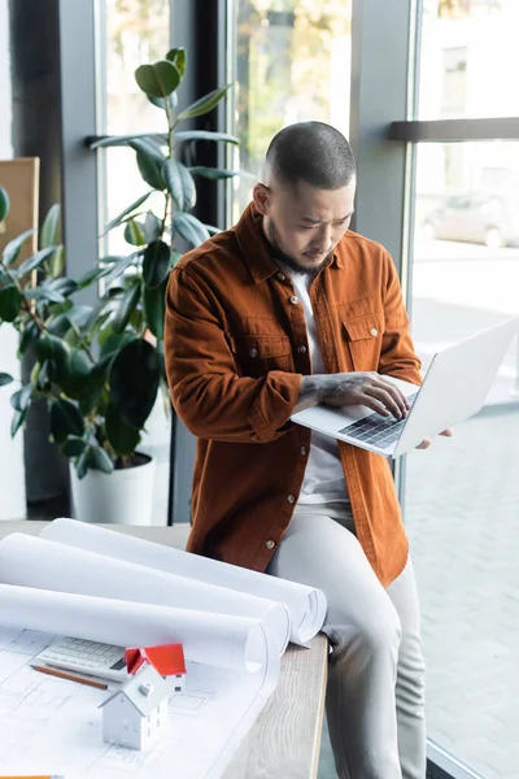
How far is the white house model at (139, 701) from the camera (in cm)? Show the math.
Edge pixels: (168, 682), (106, 744)
Actual size: about 9.3 cm
Size in pixels = sqrt((168 - 106)^2 + (744 - 682)^2) = 88 px
Focal length: about 980 px
Distance from the camera = focal length * actual size / size in pixels = 980 * 9.3 / 88 = 103.6 cm
